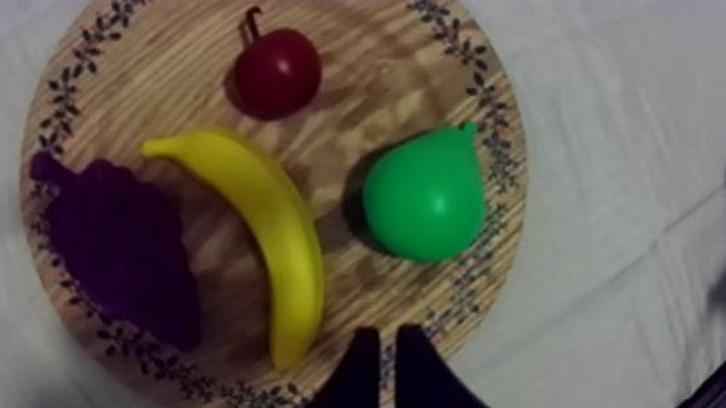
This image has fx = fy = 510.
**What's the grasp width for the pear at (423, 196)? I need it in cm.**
Approximately 6.6 cm

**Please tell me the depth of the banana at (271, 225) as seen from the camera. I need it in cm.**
Approximately 26.6 cm

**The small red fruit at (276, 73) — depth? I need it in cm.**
Approximately 25.2 cm

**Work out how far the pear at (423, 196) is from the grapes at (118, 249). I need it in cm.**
Approximately 15.9 cm

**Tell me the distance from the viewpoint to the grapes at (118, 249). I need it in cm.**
Approximately 23.2 cm

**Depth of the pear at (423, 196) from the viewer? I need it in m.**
Approximately 0.260 m

